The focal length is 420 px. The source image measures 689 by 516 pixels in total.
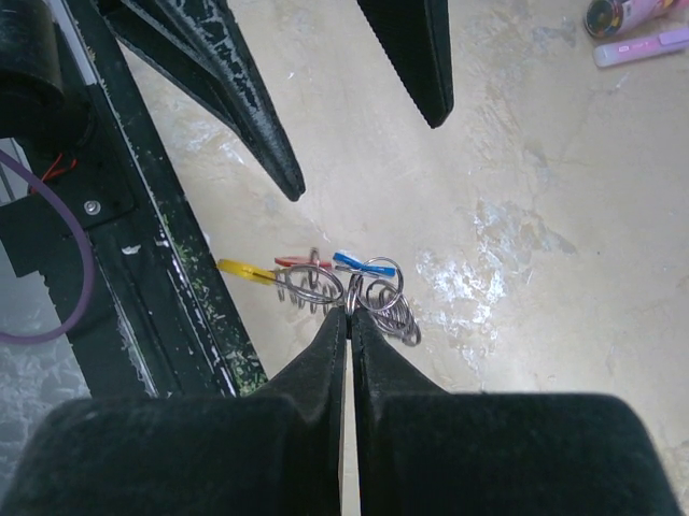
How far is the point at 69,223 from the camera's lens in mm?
370

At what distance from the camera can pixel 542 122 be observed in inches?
18.03

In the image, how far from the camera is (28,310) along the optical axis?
368 millimetres

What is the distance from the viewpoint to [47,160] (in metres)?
0.378

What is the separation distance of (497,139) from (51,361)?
481 millimetres

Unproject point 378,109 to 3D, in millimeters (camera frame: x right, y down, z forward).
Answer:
(28, -160, 437)

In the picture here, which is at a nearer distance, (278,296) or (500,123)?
(278,296)

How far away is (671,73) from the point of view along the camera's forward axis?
48.6 centimetres

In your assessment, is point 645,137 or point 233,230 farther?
point 645,137

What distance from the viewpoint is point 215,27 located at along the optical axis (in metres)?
0.090

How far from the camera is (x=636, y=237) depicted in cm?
45.4

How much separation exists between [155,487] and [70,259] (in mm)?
420

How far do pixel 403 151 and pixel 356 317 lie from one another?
0.343 m

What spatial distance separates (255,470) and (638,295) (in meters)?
0.520

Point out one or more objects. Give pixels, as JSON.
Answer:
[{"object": "keyring", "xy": [367, 306]}]

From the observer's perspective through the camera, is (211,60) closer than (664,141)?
Yes

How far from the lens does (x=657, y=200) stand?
0.462m

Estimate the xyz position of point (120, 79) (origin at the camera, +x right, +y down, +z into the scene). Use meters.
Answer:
(-0.230, -0.184, 0.416)
